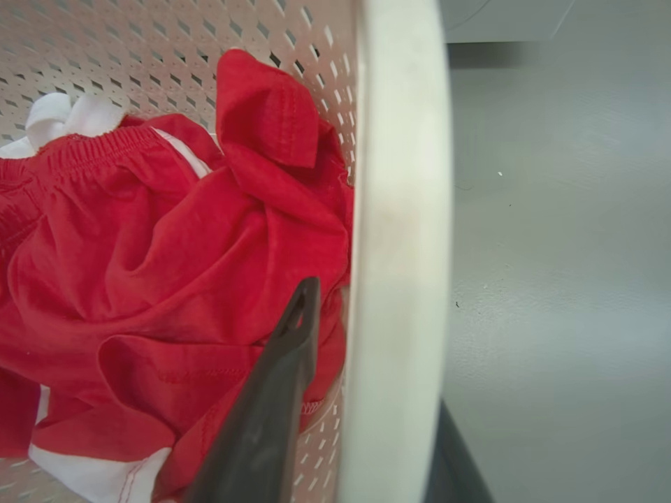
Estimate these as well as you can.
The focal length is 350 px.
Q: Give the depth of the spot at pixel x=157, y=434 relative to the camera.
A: 14 centimeters
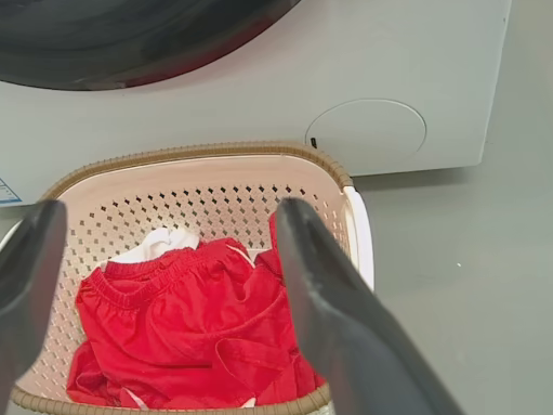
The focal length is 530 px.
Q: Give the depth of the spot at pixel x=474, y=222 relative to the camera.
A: 57 centimeters
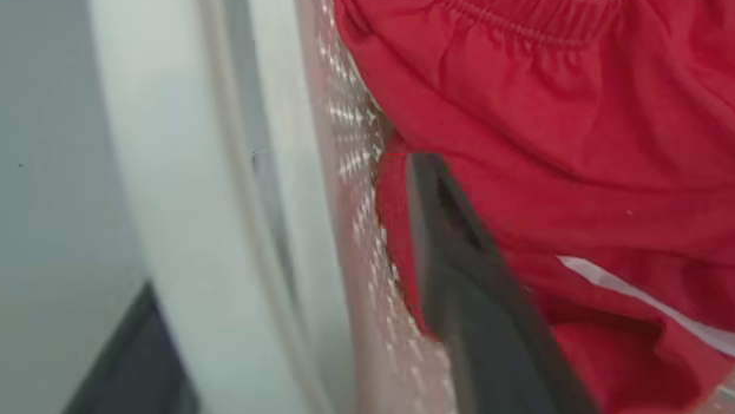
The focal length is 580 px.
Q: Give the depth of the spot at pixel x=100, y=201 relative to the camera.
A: 22 centimeters
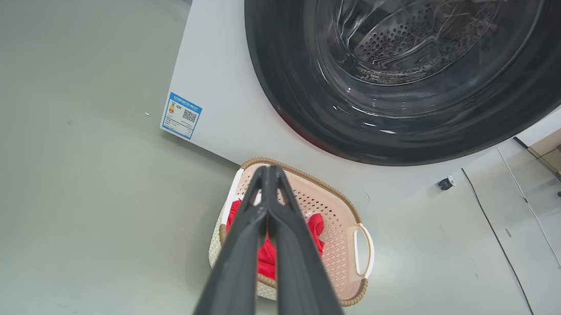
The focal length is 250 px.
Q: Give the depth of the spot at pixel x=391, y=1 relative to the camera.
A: 40 centimeters
